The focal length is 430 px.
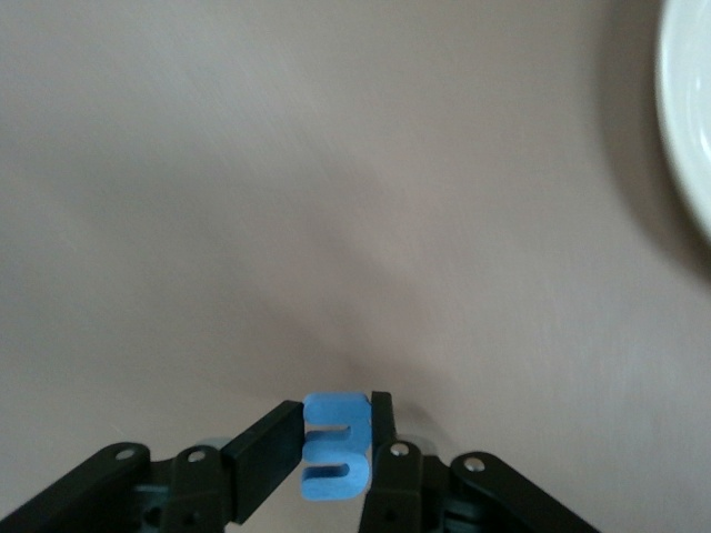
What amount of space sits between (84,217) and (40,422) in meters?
0.095

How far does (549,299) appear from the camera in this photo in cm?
16.7

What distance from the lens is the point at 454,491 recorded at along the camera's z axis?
4.24 inches

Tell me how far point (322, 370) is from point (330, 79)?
118mm

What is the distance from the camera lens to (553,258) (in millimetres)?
166

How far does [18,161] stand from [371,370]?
180 mm

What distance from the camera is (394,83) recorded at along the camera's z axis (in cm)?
17.0

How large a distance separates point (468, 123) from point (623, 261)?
8.0cm

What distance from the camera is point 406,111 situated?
6.70 inches

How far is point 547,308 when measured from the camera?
16.7 cm

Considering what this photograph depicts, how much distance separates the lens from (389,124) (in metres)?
0.171

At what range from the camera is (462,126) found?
168 millimetres

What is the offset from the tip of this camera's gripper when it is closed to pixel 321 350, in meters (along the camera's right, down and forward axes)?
(-0.005, -0.030, 0.013)

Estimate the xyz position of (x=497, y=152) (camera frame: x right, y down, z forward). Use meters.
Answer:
(0.054, -0.046, 0.167)

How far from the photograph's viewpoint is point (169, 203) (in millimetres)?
182

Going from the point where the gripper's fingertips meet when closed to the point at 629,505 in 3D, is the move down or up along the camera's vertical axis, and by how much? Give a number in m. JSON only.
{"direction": "down", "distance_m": 0.029}

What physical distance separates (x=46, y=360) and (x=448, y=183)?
19.1 cm

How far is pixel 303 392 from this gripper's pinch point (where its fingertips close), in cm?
2.2

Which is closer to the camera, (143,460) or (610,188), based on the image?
(143,460)

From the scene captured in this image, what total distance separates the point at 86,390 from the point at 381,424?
0.454ft

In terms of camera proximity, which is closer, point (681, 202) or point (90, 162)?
point (681, 202)

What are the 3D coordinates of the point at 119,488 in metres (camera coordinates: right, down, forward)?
(-0.056, 0.051, 0.099)

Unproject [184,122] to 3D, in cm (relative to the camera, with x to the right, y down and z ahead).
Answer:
(-7.3, -6.3, 18.0)

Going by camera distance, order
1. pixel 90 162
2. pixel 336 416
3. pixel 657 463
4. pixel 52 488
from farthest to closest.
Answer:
pixel 90 162
pixel 657 463
pixel 336 416
pixel 52 488

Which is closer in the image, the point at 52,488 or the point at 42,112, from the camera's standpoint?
the point at 52,488

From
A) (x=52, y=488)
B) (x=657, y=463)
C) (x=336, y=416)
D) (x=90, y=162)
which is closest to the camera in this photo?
(x=52, y=488)

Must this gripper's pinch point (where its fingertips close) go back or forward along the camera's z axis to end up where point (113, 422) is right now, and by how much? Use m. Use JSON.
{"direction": "forward", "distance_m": 0.024}
